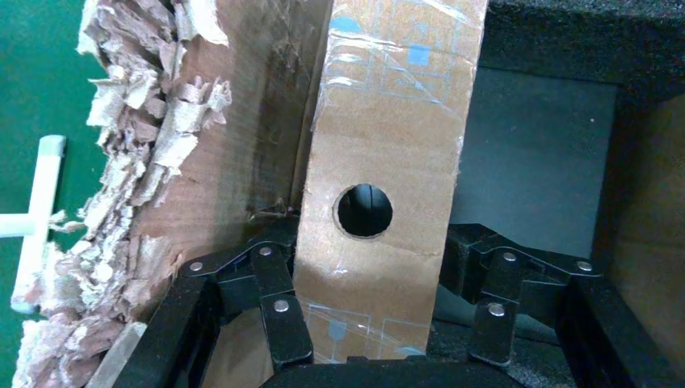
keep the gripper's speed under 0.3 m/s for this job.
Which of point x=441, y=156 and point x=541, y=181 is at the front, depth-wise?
Point x=441, y=156 is nearer the lens.
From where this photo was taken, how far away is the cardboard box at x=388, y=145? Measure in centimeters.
12.1 cm, roughly.
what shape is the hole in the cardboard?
the hole is round.
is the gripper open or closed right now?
it's partly open, with its fingers on either side of a piece of cardboard.
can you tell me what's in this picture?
a black two-fingered gripper is around a strip of brown cardboard with a hole in it, with torn cardboard and a white object on a green surface to the left and dark foam to the right.
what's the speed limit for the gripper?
the limit is 0.3 m/s.
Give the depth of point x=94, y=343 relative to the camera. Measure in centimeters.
Maybe 9.1 cm.
